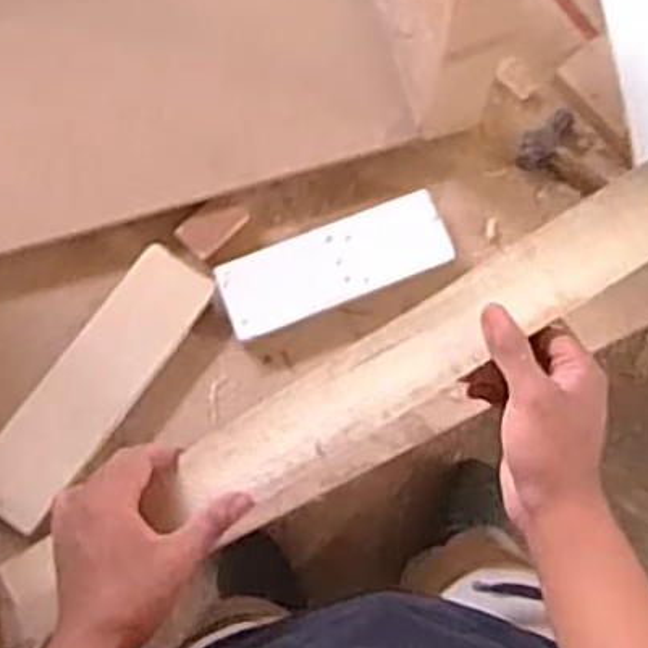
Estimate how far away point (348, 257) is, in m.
0.766
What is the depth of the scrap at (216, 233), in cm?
78.4
